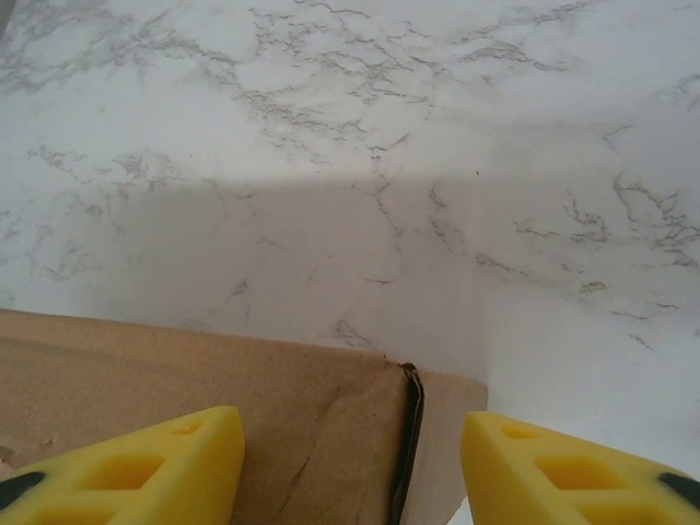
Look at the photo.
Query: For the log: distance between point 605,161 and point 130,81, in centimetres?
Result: roughly 42.1 centimetres
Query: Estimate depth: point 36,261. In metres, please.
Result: roughly 0.411 metres
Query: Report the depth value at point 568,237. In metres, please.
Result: roughly 0.236 metres
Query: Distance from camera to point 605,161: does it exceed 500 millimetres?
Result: no
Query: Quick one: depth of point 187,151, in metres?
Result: roughly 0.367 metres
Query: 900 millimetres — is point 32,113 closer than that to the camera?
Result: yes
